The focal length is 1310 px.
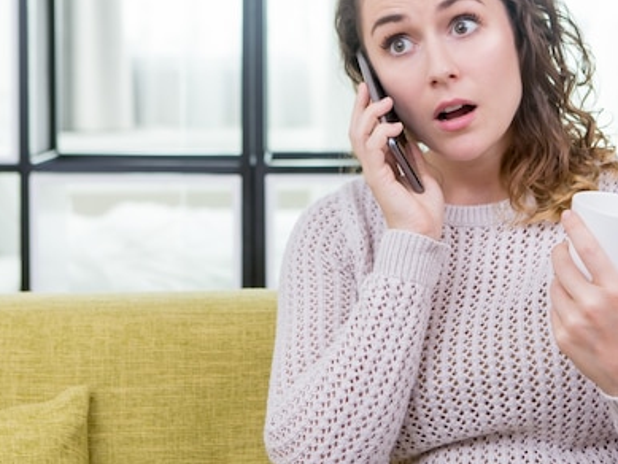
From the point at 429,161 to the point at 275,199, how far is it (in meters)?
0.56

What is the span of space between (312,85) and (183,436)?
2.54 feet

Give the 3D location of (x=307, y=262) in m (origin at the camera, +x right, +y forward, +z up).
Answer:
(0.00, 1.60, -0.04)

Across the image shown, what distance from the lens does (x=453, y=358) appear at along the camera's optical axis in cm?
152

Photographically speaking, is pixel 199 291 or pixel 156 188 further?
pixel 156 188

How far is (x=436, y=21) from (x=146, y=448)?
2.33 feet

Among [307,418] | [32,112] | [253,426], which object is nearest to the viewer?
[307,418]

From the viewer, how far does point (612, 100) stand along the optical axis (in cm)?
230

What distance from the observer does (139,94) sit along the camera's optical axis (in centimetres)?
236

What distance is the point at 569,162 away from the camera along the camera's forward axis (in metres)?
1.63

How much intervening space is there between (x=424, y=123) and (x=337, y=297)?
0.23m

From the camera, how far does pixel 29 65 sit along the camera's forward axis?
2.17 m

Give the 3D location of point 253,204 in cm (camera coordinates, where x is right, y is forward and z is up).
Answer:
(-9, 220, 5)

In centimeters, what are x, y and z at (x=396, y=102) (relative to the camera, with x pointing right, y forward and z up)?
(11, 159, 16)

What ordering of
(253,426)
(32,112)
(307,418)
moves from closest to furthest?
(307,418), (253,426), (32,112)

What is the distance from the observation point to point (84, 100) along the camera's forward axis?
2.35 meters

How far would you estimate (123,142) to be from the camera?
2.36 metres

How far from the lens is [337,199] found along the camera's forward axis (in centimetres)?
168

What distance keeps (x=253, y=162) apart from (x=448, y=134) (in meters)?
0.73

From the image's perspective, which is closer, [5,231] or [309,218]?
[309,218]

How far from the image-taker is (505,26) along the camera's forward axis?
5.08 feet

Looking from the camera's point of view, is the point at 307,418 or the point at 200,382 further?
the point at 200,382

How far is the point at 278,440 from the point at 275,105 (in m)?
0.95
